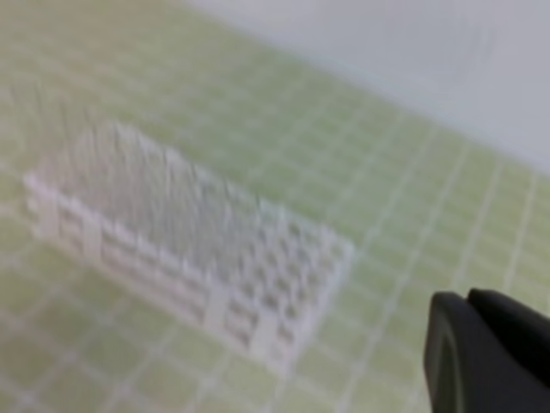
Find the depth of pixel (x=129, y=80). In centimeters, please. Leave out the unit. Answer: 65
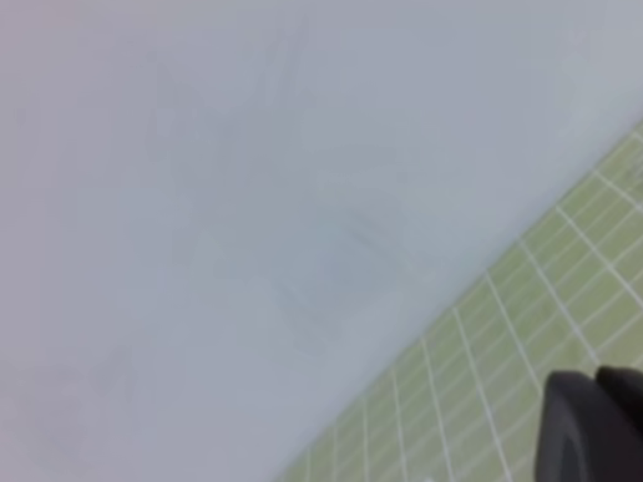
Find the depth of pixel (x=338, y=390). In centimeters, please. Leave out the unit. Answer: 89
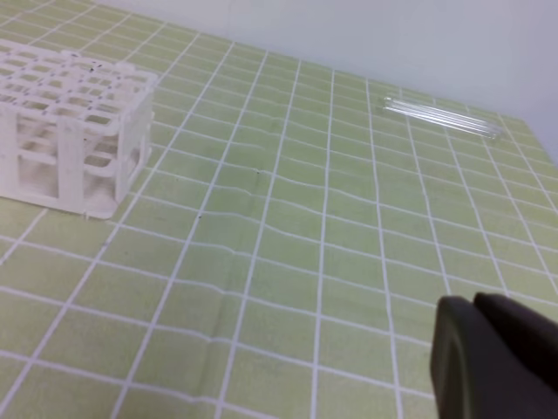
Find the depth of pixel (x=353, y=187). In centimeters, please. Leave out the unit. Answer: 50
